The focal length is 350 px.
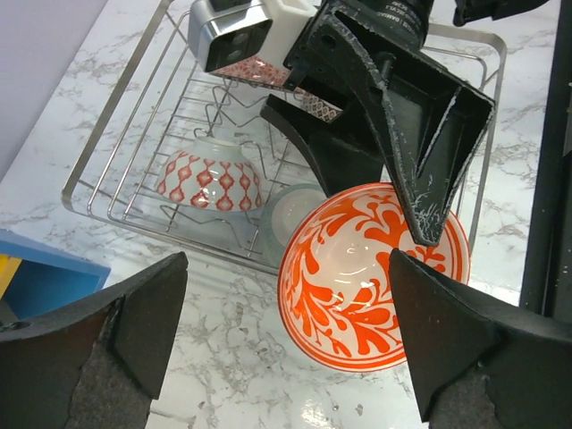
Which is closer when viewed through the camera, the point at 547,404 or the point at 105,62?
the point at 547,404

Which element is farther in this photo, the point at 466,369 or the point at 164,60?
the point at 164,60

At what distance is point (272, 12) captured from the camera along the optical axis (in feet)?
0.633

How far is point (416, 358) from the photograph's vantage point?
0.381 feet

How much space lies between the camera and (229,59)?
211 mm

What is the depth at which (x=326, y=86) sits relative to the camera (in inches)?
9.49

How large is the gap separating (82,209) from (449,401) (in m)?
0.511

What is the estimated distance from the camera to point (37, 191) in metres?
0.494

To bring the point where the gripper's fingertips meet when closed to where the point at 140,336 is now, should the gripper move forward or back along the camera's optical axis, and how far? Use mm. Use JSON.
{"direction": "back", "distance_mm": 46}

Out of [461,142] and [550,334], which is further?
[461,142]

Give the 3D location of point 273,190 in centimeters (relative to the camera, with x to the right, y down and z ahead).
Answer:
(-2.3, -3.2, 45.5)

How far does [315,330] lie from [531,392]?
157 millimetres

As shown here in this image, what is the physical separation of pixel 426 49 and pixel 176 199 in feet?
1.345

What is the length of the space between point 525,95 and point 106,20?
0.656 metres

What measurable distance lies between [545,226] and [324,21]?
39.7 centimetres

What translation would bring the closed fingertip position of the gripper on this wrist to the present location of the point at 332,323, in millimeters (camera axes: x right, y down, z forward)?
(28, 49, 71)

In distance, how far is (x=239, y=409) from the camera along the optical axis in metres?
0.382

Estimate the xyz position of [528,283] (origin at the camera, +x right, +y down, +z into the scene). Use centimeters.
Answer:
(26.8, 7.7, 39.1)

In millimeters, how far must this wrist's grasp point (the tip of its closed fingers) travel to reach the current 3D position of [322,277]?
80

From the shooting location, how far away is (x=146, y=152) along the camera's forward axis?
0.493 m

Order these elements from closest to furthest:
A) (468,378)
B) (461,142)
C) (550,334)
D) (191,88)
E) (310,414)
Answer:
1. (550,334)
2. (468,378)
3. (461,142)
4. (310,414)
5. (191,88)

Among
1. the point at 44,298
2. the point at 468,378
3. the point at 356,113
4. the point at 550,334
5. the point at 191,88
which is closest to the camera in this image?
the point at 550,334

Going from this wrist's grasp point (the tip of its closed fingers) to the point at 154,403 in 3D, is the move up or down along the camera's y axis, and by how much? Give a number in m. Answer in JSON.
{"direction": "down", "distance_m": 0.042}

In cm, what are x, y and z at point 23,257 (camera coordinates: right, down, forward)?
(-24.7, 3.9, 32.0)

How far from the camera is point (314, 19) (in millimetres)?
176

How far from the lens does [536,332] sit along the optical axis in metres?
0.064

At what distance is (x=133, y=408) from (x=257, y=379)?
31.8 cm
